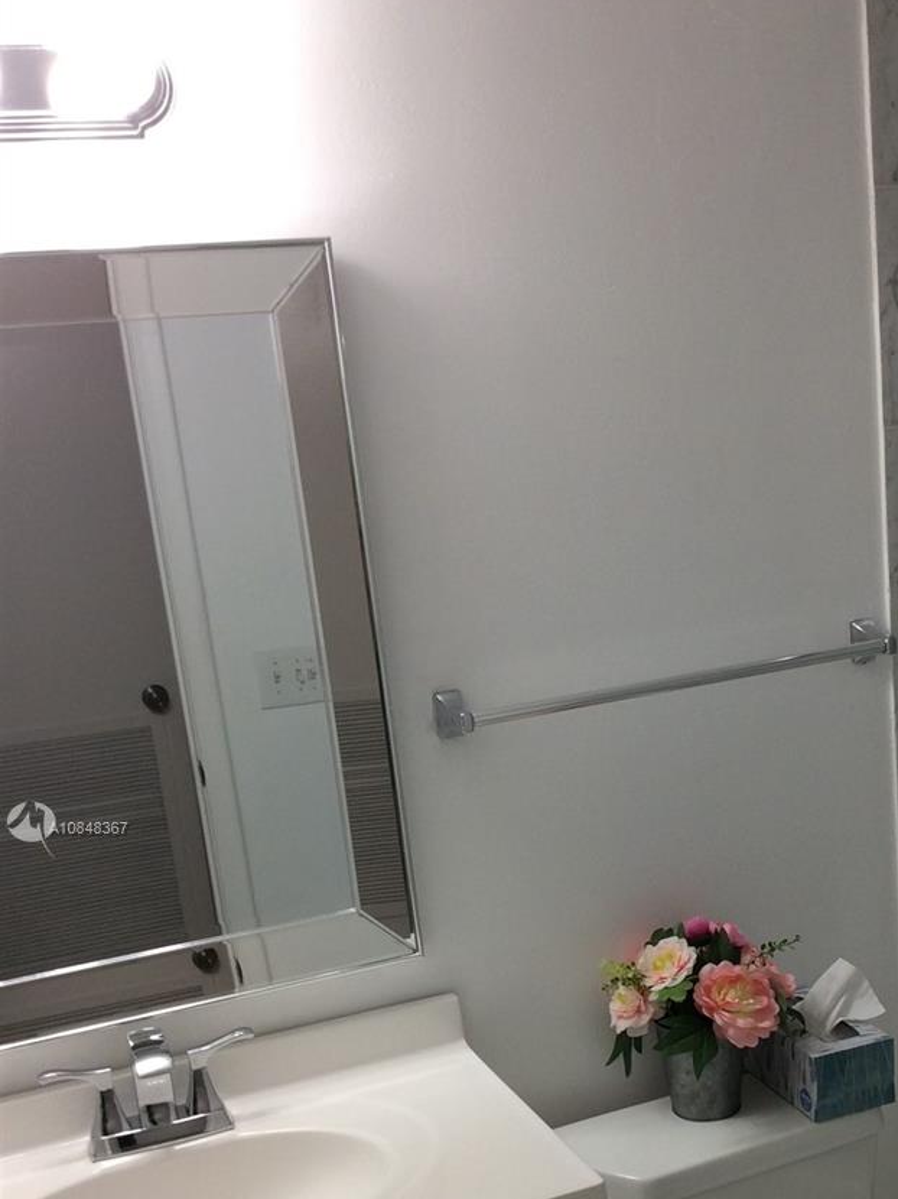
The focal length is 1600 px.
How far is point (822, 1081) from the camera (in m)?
2.134
